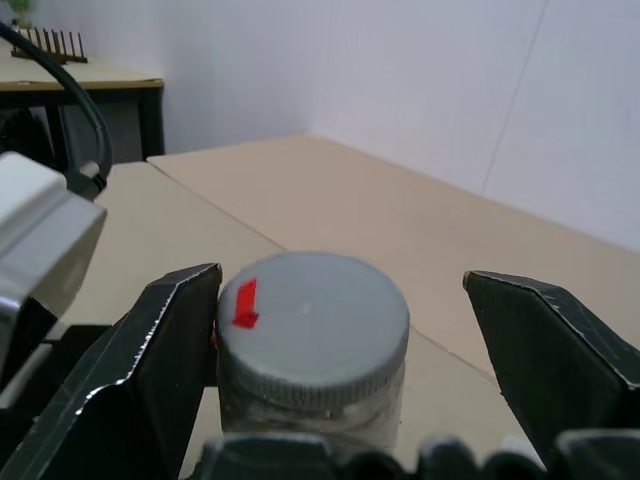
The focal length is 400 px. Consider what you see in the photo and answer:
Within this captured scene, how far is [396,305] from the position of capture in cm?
9.3

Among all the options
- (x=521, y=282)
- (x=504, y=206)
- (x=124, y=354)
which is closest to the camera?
(x=124, y=354)

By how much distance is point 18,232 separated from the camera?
0.297 feet

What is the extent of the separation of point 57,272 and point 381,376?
0.081 m

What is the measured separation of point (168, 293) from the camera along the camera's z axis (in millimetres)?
75

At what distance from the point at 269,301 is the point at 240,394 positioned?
0.79 inches

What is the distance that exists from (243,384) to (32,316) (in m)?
0.061

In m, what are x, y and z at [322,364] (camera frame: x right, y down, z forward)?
(0.001, 0.023, 0.073)

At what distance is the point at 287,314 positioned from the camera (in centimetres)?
8.3

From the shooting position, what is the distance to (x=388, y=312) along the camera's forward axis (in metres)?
0.090

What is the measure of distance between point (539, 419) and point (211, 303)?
71mm

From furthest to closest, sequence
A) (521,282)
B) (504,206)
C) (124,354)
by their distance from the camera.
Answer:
(504,206)
(521,282)
(124,354)

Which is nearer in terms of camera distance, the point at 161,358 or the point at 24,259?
the point at 161,358

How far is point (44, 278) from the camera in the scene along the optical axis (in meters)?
0.090

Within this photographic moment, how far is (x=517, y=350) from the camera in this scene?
80 millimetres

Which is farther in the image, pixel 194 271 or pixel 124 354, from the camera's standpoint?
pixel 194 271

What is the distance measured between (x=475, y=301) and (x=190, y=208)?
0.457 m

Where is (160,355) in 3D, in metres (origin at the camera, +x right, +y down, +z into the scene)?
(-0.025, 0.019, 0.064)

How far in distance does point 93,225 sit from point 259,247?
1.109 feet

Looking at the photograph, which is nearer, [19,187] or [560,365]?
[560,365]

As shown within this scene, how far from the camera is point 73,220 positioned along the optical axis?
101 mm

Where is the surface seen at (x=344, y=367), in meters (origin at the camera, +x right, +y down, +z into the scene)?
(0.005, 0.024, 0.073)

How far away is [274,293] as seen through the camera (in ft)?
0.291
